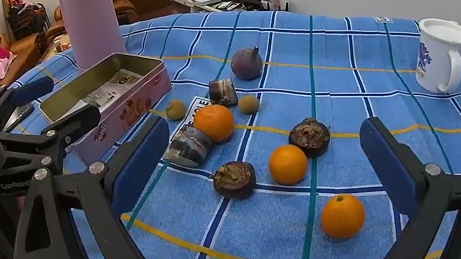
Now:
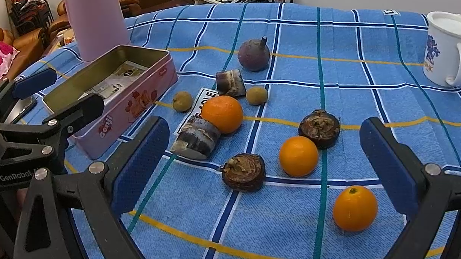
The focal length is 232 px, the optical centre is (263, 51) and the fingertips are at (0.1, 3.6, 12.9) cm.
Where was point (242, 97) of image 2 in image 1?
[234, 105]
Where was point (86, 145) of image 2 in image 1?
[82, 151]
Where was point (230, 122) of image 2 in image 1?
[222, 130]
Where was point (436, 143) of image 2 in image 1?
[426, 152]
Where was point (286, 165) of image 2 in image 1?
[275, 173]
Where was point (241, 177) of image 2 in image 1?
[231, 184]
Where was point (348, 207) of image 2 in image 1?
[336, 214]
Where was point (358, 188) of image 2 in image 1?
[345, 196]
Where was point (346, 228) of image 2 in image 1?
[334, 235]
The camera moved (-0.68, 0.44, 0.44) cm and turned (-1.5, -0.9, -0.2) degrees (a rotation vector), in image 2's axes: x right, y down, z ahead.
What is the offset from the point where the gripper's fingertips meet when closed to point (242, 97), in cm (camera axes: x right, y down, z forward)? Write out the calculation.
Match in image 1: (234, 105)
Lens distortion: small
With the camera's turn undone = (234, 105) rotated by (1.5, 0.9, 0.2) degrees = (238, 98)
Parallax in x = 238 - 242 = -4 px, too small to triangulate
Depth by eye ≈ 30.8 cm
Right of the camera = (x - centre x) × depth / focal length = (242 - 263) × 30.8 / 232 = -2.8 cm
Down from the camera = (y - centre y) × depth / focal length = (97 - 51) × 30.8 / 232 = 6.1 cm
From the fingertips = (right, down, depth) - fingertips = (-2.8, 6.1, 30.8) - (0.1, 3.6, 12.9) = (-2.9, 2.5, 17.9) cm
If I closed now, would that point be between the fingertips? no
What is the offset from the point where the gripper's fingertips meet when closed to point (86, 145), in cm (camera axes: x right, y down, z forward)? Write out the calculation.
Match in image 1: (82, 151)
Lens distortion: too large to triangulate
Depth by eye ≈ 19.2 cm
Right of the camera ≈ -20.4 cm
Down from the camera ≈ 10.8 cm
From the fingertips = (right, down, depth) - fingertips = (-20.4, 10.8, 19.2) - (0.1, 3.6, 12.9) = (-20.5, 7.2, 6.3) cm
If I closed now, would that point be between the fingertips? no
